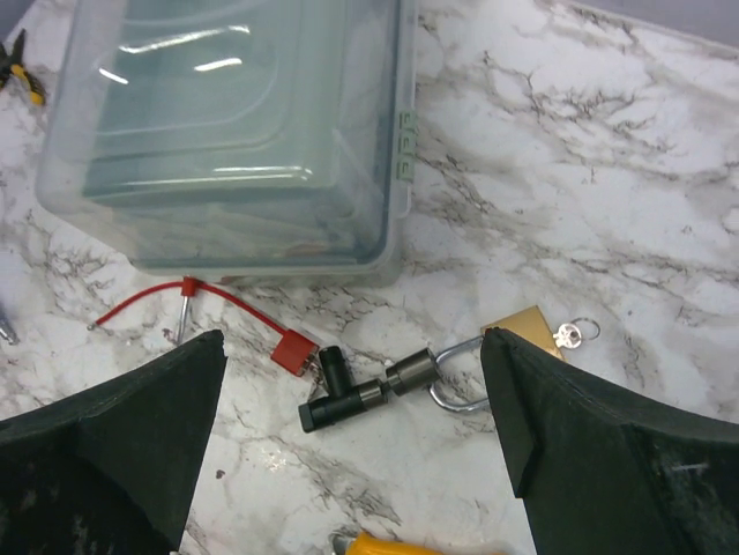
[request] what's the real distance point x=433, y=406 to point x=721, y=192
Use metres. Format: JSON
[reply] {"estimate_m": 0.299}
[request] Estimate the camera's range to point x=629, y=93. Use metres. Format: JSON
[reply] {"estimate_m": 0.411}
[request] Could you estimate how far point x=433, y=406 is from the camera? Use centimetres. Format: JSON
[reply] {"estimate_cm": 38.5}
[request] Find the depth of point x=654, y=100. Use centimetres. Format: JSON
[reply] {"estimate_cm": 40.4}
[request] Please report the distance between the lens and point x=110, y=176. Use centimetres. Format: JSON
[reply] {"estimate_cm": 24.9}
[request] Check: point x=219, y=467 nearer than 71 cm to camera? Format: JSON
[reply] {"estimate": true}
